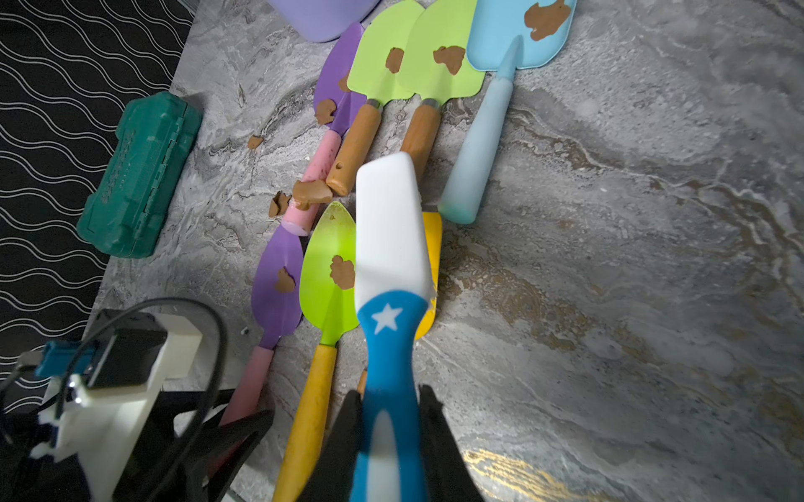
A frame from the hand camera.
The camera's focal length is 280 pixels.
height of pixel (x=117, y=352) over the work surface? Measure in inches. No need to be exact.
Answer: about 5 inches
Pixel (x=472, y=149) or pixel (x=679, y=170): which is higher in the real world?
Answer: pixel (x=472, y=149)
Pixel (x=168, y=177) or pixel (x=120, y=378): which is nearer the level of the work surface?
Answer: pixel (x=168, y=177)
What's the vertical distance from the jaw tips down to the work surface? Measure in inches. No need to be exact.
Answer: about 4 inches
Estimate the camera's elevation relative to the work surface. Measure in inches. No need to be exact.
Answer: about 8 inches
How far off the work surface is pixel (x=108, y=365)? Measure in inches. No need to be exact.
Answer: about 5 inches
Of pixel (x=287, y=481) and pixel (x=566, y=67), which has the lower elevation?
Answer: pixel (x=566, y=67)
